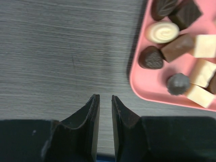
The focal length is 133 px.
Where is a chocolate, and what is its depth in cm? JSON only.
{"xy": [151, 57], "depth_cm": 15.9}
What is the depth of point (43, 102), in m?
0.193
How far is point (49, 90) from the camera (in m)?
0.187
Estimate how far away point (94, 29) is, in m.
0.164
